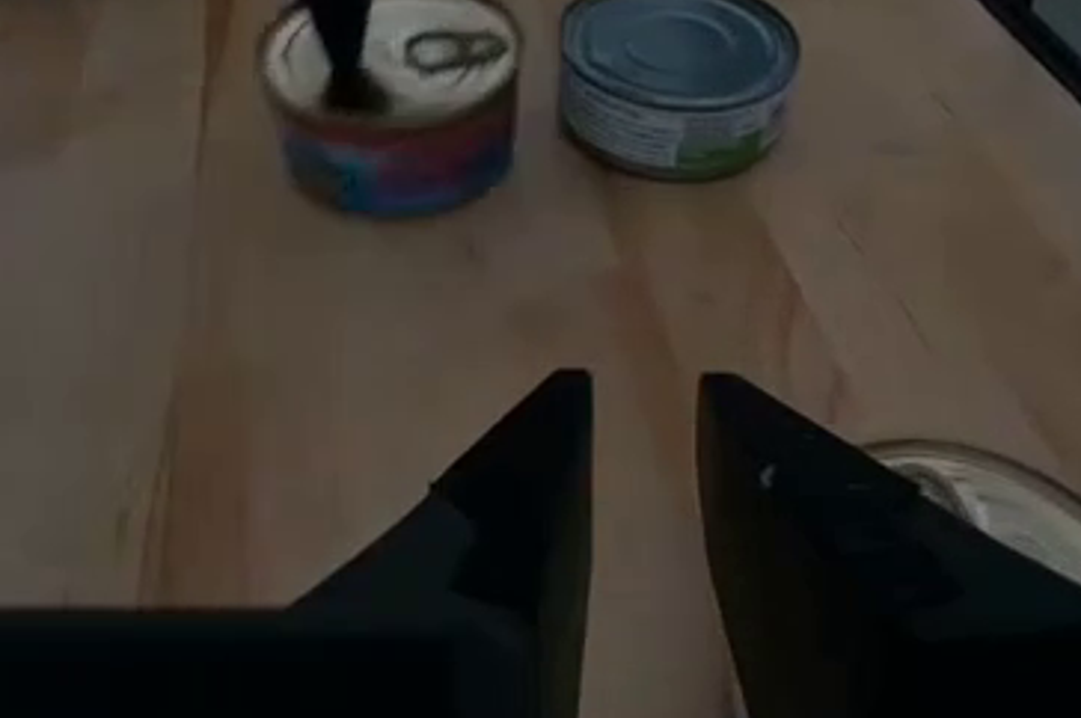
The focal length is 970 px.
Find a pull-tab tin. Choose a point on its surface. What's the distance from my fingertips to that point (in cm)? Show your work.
Where the fingertips would meet: at (657, 423), depth ≈ 11.0 cm
Pull-tab tin: at (390, 129), depth ≈ 28.9 cm
Ahead = object depth - fingertip depth = 28.9 - 11.0 = 17.9 cm
Right of the fingertips ≈ -6.3 cm
Down from the fingertips ≈ -5.7 cm
Straight-line distance = sqrt(ahead^2 + right^2 + down^2) = sqrt(17.9^2 + (-6.3)^2 + (-5.7)^2) = 19.8 cm
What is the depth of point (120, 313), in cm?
28.4
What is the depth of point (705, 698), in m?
0.21
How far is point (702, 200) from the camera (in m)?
0.33
